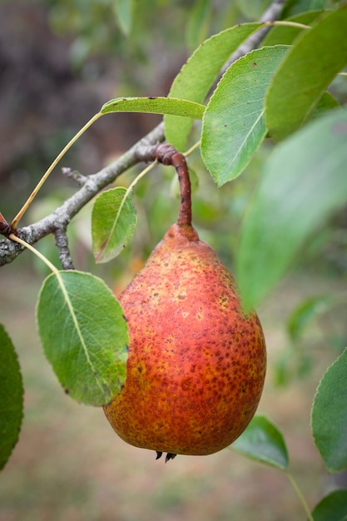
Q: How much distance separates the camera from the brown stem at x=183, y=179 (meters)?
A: I'd say 0.384 meters.
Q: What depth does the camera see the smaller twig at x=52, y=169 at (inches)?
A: It's 14.4 inches away.
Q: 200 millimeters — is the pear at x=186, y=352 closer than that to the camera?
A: No
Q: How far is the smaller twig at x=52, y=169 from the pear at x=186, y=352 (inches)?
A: Approximately 4.0 inches.
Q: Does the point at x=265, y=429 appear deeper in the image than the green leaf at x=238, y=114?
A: Yes
